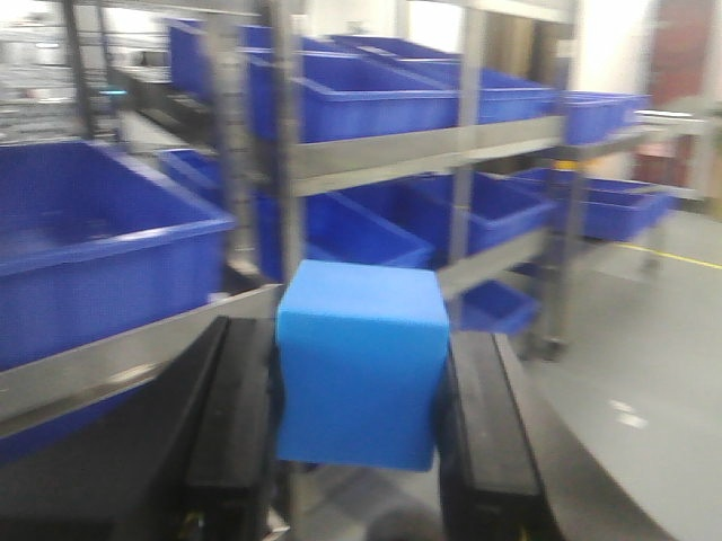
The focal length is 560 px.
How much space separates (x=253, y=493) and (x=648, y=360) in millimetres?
2903

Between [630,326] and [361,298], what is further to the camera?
[630,326]

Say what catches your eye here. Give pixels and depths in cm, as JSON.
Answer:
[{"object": "bright blue block", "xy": [361, 363], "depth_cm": 10.6}, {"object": "shelf", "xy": [372, 152], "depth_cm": 117.4}]

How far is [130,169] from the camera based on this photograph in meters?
0.996

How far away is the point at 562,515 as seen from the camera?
67 mm

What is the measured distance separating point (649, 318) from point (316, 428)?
3.275m

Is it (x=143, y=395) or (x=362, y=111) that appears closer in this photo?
(x=143, y=395)

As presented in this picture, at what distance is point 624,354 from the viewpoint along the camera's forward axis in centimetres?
255.6

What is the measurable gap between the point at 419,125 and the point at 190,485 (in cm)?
127.9

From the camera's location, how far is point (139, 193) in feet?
3.236

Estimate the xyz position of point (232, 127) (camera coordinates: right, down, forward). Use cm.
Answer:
(-20.1, -20.5, 99.4)

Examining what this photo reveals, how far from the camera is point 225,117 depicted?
0.983 m

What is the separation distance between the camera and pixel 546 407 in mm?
92

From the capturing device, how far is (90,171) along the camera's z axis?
108.2 centimetres

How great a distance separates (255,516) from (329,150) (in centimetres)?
102.9

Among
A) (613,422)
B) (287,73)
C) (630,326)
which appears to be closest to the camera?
(287,73)

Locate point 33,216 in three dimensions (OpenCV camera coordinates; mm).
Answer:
(-594, -49, 1070)

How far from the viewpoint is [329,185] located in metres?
1.108
